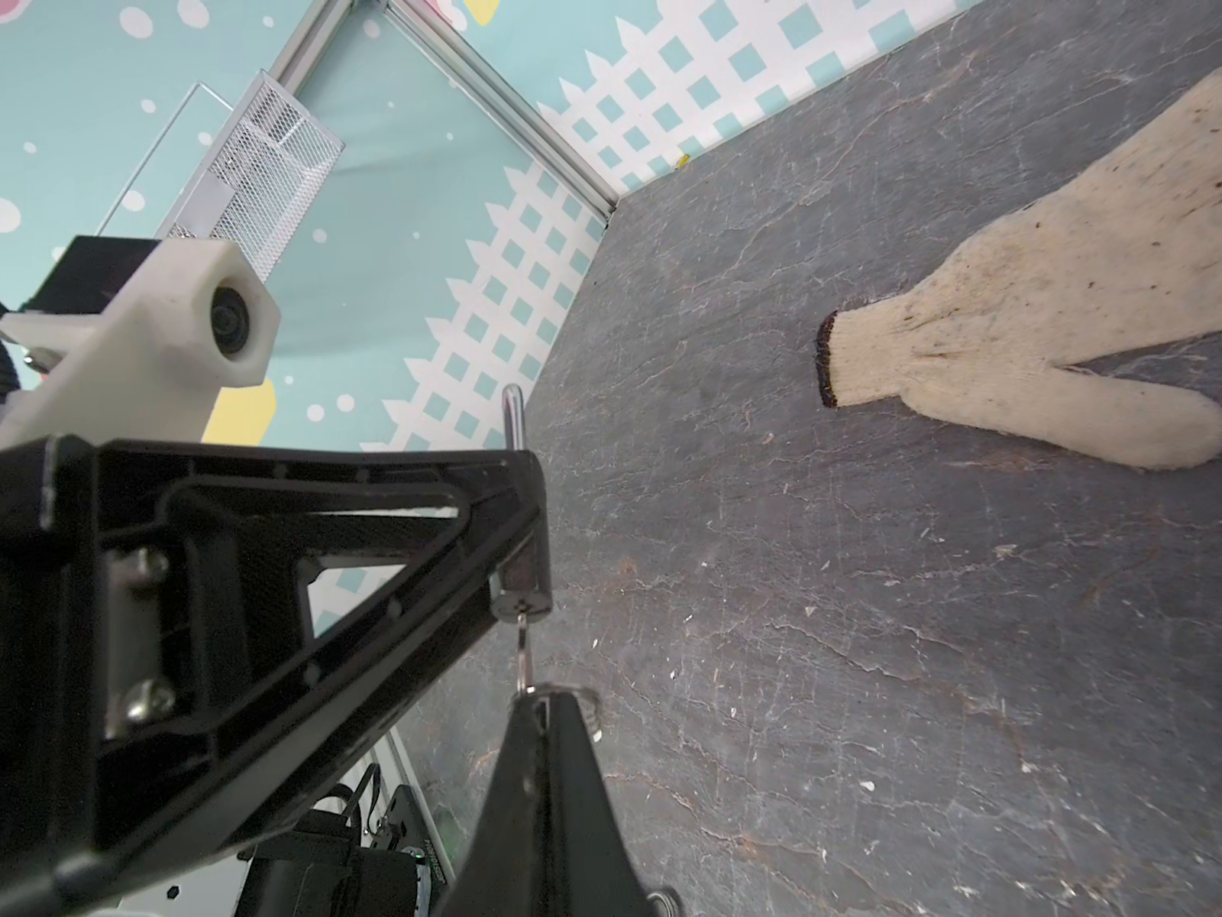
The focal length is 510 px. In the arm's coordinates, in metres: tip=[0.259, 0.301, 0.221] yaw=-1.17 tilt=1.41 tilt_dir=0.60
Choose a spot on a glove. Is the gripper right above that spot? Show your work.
Glove: at (1149, 256)
Spot straight below the gripper: (988, 887)
Error right in the image ≈ 0.178 m
Error up in the image ≈ 0.176 m
Image right, in the arm's axes = (cos(yaw), sin(yaw)) = (cos(-1.17), sin(-1.17)) = (0.390, -0.921)
Image up, in the arm's axes = (-sin(yaw), cos(yaw)) = (0.921, 0.390)
Move = error right · image right + error up · image up = 0.178 · (0.390, -0.921) + 0.176 · (0.921, 0.390) = (0.232, -0.095) m
New position = tip + move = (0.259, 0.301) + (0.232, -0.095) = (0.491, 0.206) m
Distance to move = √(0.232² + (-0.095)²) = 0.251 m
Lined up (within 0.02 m)? 0.251 ≥ 0.02, so no
